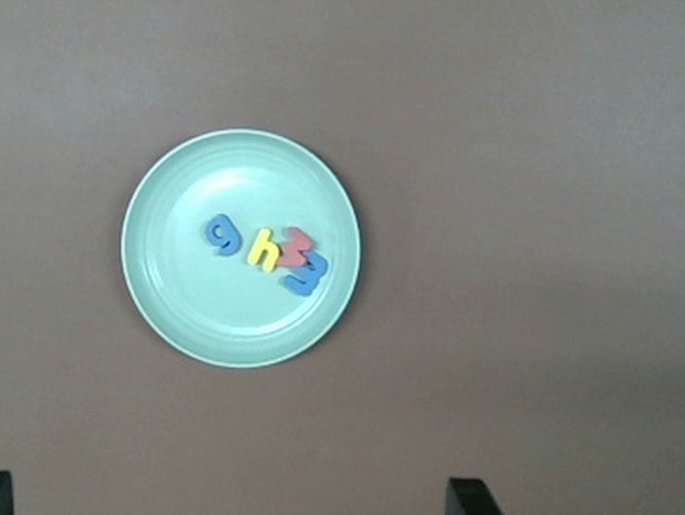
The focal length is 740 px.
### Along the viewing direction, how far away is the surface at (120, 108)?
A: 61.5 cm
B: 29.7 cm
A

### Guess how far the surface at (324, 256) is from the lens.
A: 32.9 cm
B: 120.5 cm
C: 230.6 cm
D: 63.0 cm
D

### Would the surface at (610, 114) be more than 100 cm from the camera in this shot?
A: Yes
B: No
B

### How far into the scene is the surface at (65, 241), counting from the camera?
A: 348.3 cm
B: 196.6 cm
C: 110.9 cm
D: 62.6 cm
D

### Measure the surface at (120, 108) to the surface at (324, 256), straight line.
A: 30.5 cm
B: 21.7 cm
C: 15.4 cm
B

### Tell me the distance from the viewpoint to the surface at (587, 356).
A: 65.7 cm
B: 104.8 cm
A

